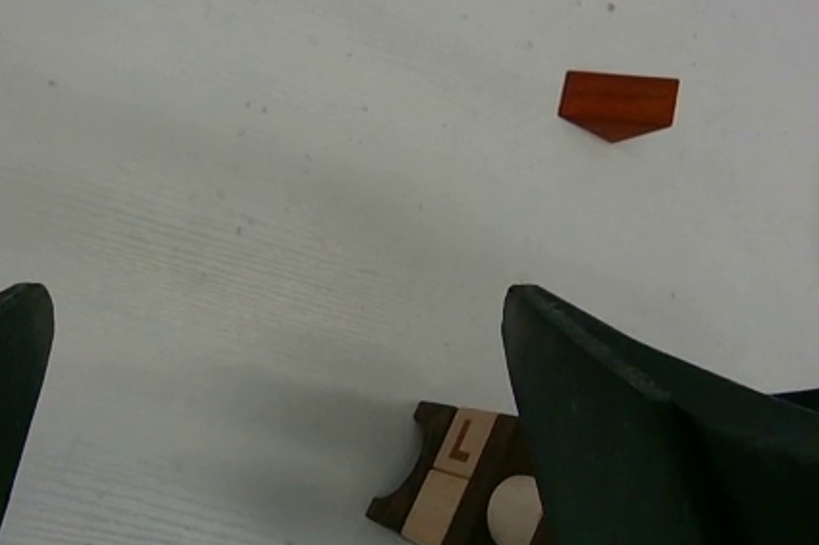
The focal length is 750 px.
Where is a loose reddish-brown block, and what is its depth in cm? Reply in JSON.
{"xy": [617, 101], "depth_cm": 41.8}
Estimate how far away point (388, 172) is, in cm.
37.4
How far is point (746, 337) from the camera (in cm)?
46.8
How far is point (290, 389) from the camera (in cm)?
33.8
